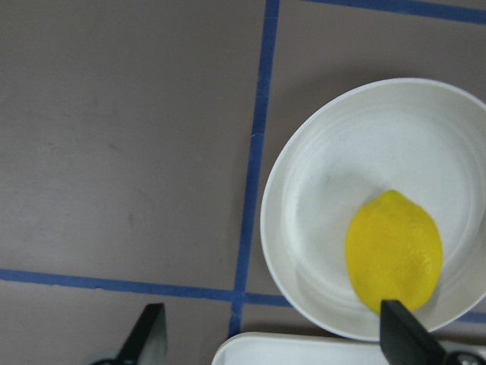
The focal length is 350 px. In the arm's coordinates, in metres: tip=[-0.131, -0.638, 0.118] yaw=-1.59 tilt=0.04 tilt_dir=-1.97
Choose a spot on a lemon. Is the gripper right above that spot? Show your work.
Lemon: pixel (393, 245)
Going straight down, the gripper lands at: (253, 233)
Gap right in the picture ~ 0.088 m
Gap up in the picture ~ 0.006 m (measured parallel to the ground, though from here the point appears below the landing spot)
Picture right, in the arm's axes = (cos(yaw), sin(yaw)) = (cos(-1.59), sin(-1.59)) = (-0.019, -1.000)
Picture up, in the arm's axes = (-sin(yaw), cos(yaw)) = (1.000, -0.019)
Move = gap right * picture right + gap up * picture up = 0.088 * (-0.019, -1.000) + 0.006 * (1.000, -0.019) = (0.004, -0.088) m
New position = tip + move = (-0.131, -0.638) + (0.004, -0.088) = (-0.127, -0.726) m
Length of the move = sqrt(0.004**2 + (-0.088)**2) = 0.088 m
Lined up (within 0.02 m)? 0.088 >= 0.02, so no
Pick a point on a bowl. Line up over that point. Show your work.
Bowl: pixel (408, 136)
Going straight down, the gripper lands at: (253, 233)
Gap right in the picture ~ 0.119 m
Gap up in the picture ~ 0.076 m
Picture right, in the arm's axes = (cos(yaw), sin(yaw)) = (cos(-1.59), sin(-1.59)) = (-0.019, -1.000)
Picture up, in the arm's axes = (-sin(yaw), cos(yaw)) = (1.000, -0.019)
Move = gap right * picture right + gap up * picture up = 0.119 * (-0.019, -1.000) + 0.076 * (1.000, -0.019) = (0.074, -0.120) m
New position = tip + move = (-0.131, -0.638) + (0.074, -0.120) = (-0.057, -0.758) m
Length of the move = sqrt(0.074**2 + (-0.120)**2) = 0.141 m
Lined up before moving (within 0.02 m)? 0.141 >= 0.02, so no
